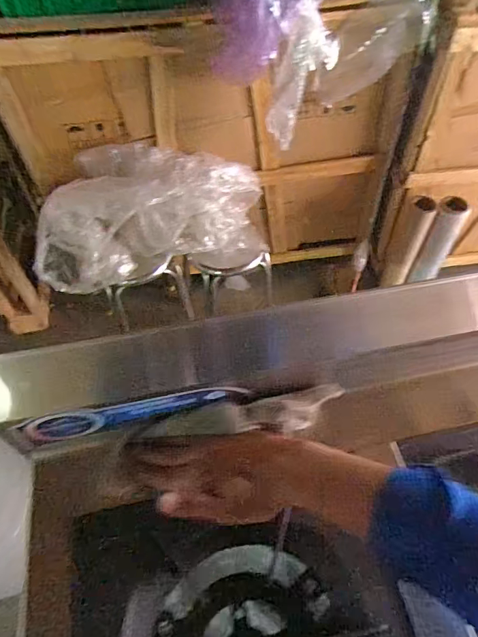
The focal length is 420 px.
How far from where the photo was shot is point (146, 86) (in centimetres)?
122.5

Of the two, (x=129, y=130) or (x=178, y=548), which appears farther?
(x=129, y=130)

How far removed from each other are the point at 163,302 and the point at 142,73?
38.56 inches

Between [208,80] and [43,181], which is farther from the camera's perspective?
[43,181]

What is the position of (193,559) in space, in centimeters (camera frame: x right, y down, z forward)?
(-4.6, 24.4, 43.9)

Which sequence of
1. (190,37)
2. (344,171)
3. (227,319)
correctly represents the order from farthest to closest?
(344,171) > (190,37) > (227,319)

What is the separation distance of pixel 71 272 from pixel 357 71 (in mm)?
1081

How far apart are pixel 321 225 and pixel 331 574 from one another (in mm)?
1579

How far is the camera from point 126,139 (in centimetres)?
135.2

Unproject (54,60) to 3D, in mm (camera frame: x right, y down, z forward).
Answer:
(-506, -707, 1143)

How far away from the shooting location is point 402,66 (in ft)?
4.112

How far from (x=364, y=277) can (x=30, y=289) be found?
137.1 centimetres

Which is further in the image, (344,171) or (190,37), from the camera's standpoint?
(344,171)

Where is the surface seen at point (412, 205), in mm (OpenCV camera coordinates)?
(637, -418, 1518)

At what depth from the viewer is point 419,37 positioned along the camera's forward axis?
1.184 meters

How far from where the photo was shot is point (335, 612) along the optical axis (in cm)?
41.1

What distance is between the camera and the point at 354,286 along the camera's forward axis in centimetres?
178.4

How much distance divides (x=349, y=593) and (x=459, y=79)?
1.375m

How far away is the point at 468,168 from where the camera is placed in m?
1.424

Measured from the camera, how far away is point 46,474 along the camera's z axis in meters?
0.453

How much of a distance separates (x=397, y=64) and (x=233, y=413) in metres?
1.284

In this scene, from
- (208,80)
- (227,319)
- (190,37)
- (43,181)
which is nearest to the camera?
(227,319)

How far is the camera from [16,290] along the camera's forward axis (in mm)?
1637
